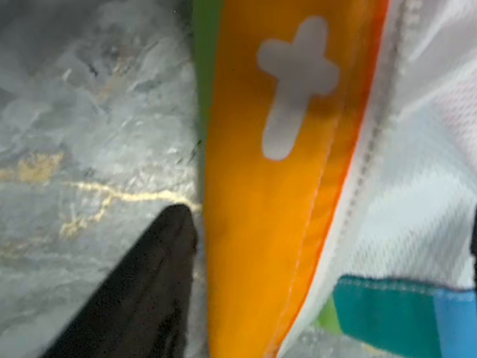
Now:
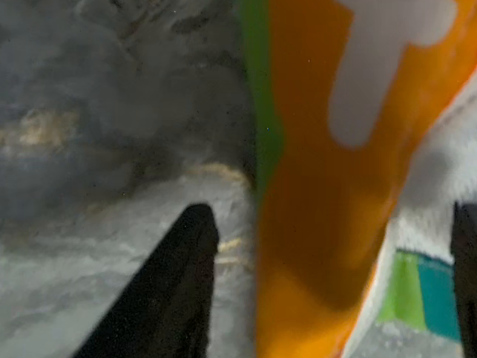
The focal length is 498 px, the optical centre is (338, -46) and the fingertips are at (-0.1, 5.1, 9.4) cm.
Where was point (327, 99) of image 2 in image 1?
[262, 136]
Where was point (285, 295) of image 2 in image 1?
[230, 296]
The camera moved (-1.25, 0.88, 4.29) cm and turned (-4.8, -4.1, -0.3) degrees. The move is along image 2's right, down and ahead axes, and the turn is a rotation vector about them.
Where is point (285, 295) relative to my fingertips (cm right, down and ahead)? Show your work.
In image 1: (230, 296)
Lens distortion: small, but non-square pixels can throw off triangulation
Depth ≈ 9.4 cm
Right of the camera ≈ -1.0 cm
Down from the camera ≈ 6.0 cm
From the fingertips = (right, down, depth) − fingertips = (-1.0, 6.0, 9.4) − (-0.1, 5.1, 9.4) = (-0.9, 0.9, 0.0) cm
Between the fingers? yes
